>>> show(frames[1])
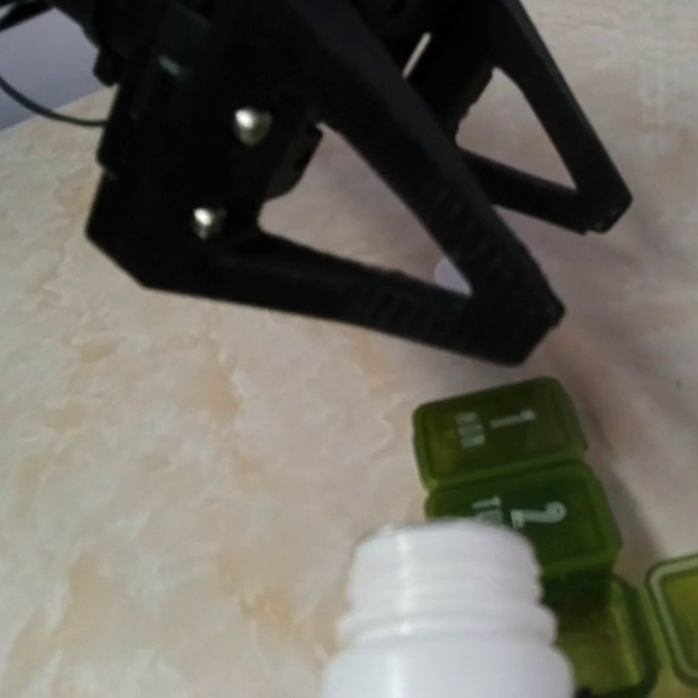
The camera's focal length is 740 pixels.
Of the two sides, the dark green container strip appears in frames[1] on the right.
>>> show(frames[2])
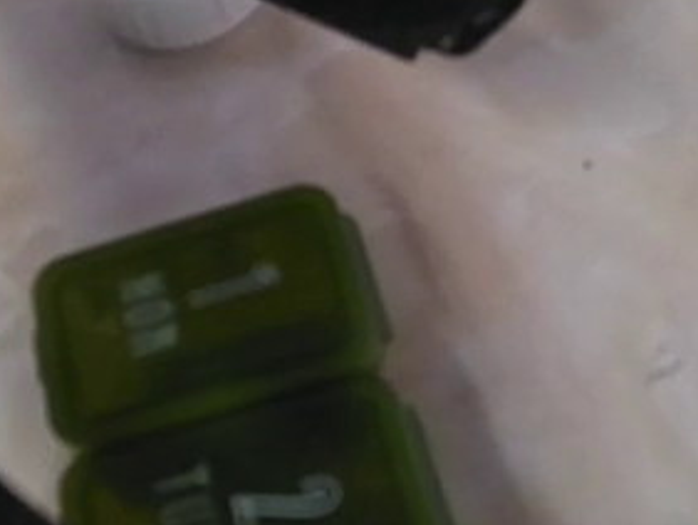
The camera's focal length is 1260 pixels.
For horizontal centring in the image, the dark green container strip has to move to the right.
